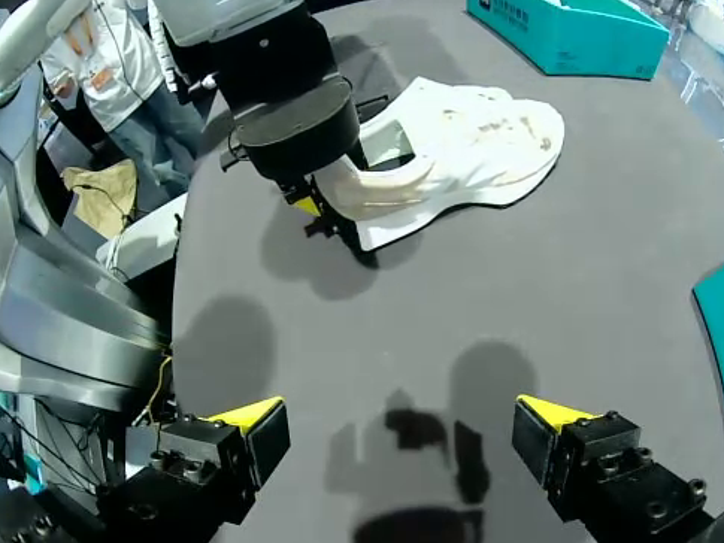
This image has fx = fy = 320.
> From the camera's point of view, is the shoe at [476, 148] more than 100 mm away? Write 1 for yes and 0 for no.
1
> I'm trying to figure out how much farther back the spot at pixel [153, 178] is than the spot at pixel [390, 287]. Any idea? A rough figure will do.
Around 774 mm
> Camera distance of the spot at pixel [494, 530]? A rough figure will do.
Around 182 mm
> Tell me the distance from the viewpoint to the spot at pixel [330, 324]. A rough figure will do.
Around 298 mm
